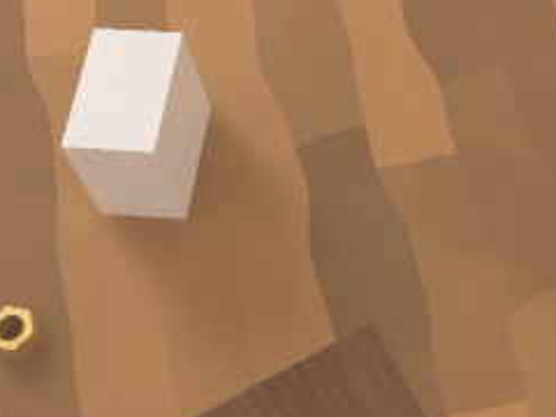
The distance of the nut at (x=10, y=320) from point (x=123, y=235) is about 42 mm.
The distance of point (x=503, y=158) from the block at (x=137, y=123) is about 113 mm.
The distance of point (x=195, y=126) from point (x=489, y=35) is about 102 mm.
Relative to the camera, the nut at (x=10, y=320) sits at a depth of 403 mm.
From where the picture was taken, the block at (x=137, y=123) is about 384 mm away.
